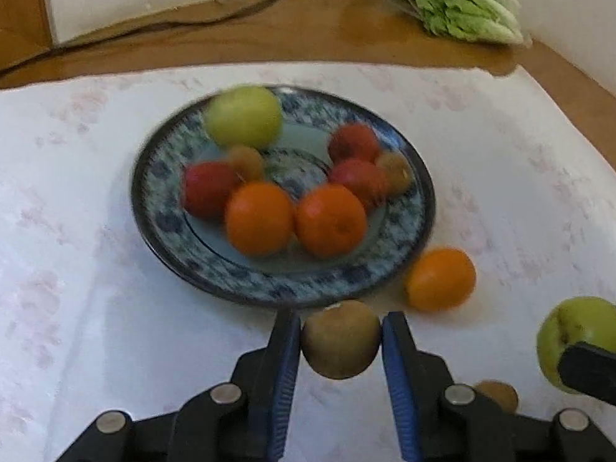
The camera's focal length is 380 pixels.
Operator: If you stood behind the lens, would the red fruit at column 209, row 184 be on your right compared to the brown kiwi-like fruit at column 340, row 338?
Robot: no
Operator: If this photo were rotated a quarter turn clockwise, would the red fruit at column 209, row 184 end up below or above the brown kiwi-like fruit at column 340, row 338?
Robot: above
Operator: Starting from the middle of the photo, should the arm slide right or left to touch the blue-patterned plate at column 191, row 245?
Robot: left
